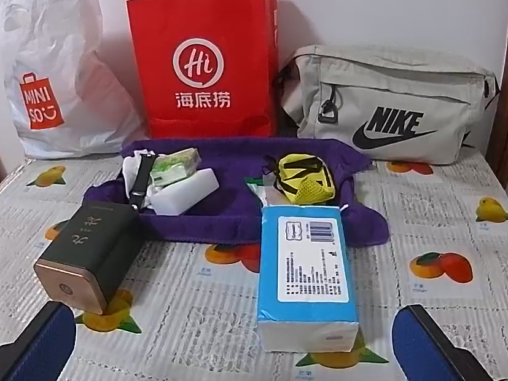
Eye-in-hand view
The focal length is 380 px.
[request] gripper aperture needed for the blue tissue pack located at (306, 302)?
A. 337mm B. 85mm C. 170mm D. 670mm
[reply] B
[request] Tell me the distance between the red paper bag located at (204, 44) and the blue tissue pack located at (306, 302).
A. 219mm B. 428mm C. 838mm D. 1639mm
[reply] B
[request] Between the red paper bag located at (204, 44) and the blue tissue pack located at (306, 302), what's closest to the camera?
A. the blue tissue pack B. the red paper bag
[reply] A
